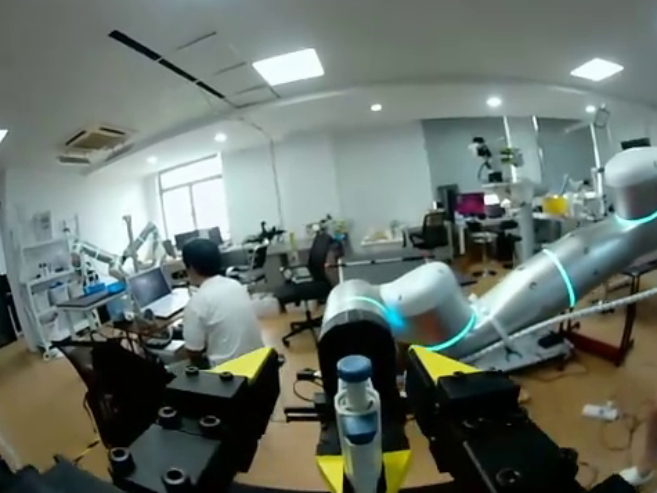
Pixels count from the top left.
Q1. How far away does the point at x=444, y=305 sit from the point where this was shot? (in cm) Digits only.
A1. 36.1

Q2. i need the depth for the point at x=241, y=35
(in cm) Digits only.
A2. 174.0

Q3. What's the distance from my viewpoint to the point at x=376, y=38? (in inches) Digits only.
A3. 81.3

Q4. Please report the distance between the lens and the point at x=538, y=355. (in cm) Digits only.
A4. 152.3

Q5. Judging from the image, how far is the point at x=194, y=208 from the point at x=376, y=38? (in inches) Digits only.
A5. 178.4

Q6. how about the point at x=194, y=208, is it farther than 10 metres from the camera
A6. No

